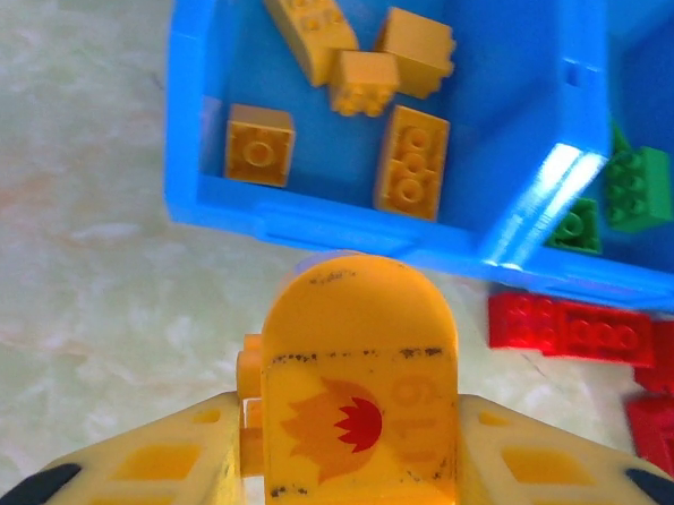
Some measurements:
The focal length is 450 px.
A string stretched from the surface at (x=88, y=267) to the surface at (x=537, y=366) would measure 26cm.
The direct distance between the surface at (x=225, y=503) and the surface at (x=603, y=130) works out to 18cm.
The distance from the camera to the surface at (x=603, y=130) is 17cm.
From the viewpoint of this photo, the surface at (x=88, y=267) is 22cm away.
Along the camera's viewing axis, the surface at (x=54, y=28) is 24cm out.
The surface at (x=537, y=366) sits 27cm from the camera.
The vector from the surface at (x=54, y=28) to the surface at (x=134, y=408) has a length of 20cm.
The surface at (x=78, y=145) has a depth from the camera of 23cm.
